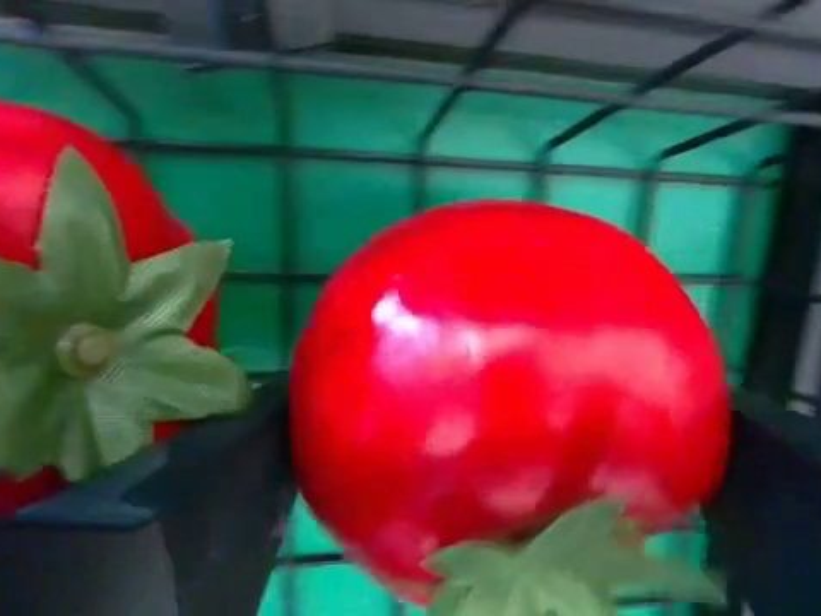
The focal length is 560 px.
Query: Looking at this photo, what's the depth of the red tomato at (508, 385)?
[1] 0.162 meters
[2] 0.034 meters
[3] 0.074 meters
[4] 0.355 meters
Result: 3
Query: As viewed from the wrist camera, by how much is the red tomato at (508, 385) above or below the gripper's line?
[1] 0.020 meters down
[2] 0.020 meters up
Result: 2
